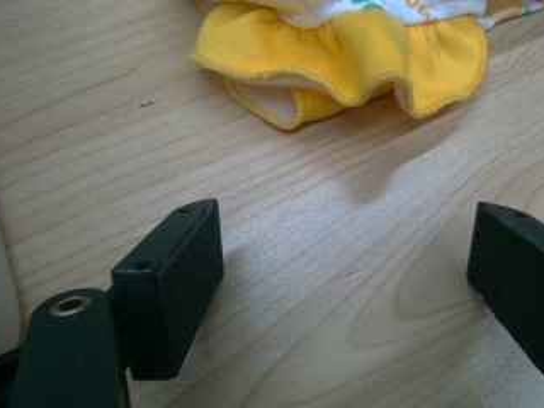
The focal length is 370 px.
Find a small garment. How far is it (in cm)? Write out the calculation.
Location: (310, 55)
Edges: (201, 64), (485, 64)
Size in pixels = 485 − 201 = 284 px
Physical size ≈ 10.1 cm
Distance = focal length × physical size ÷ size in pixels = 370 × 10.1 ÷ 284 = 13.2 cm
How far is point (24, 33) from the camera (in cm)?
15.4
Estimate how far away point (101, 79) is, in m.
0.14
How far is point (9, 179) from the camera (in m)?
0.12
